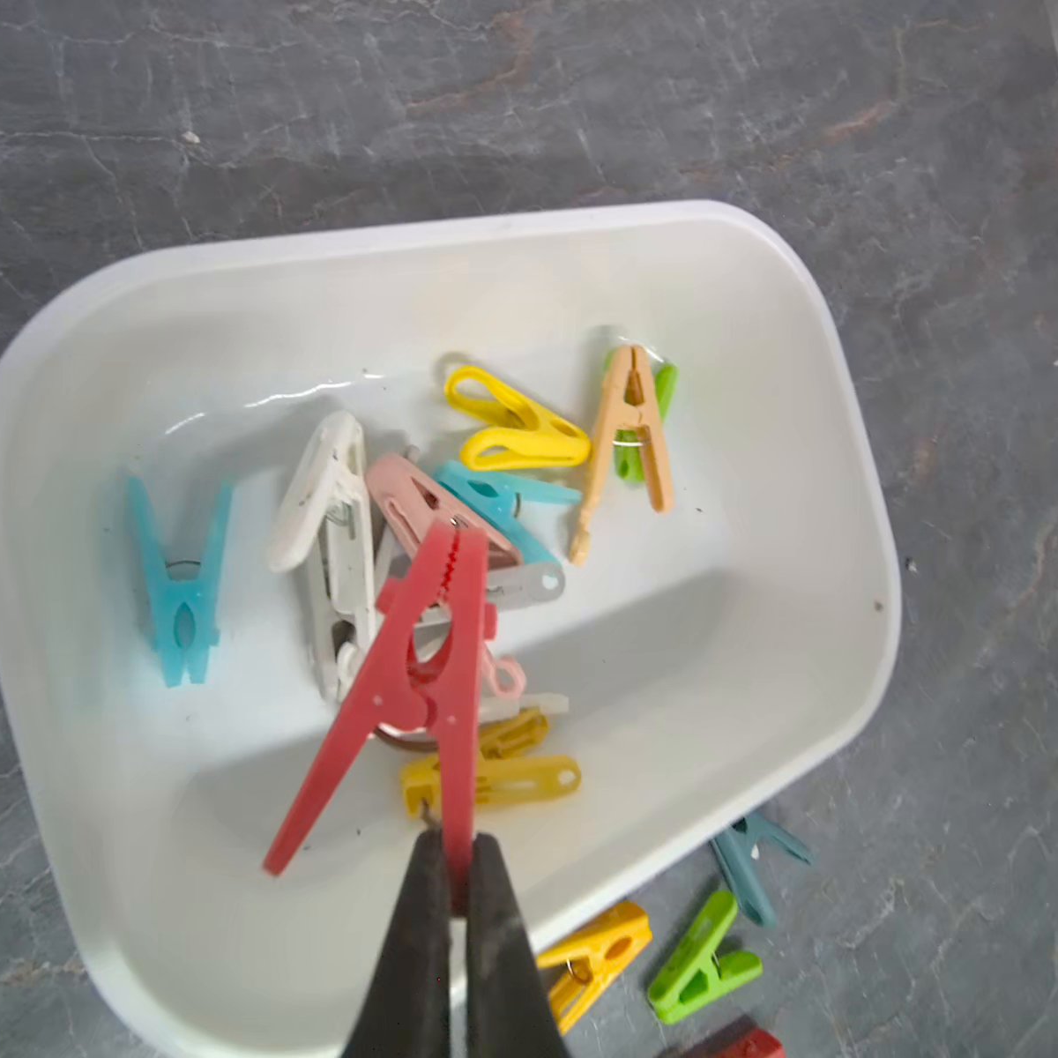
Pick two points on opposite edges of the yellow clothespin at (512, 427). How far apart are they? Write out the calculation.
Real span ~ 3.0 cm
Edge pixels: (485, 471), (529, 400)
Span in the image = sqrt((529 - 485)**2 + (471 - 400)**2) = 84 px
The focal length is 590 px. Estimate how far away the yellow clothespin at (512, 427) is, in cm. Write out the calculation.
Depth = focal length * real span / span in the image = 590 * 3.0 / 84 = 21.1 cm
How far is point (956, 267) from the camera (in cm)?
34.3
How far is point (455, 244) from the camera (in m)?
0.147
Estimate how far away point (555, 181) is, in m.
0.241
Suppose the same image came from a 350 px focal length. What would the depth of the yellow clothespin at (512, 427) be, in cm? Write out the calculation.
Depth = focal length * real span / span in the image = 350 * 3.0 / 84 = 12.5 cm
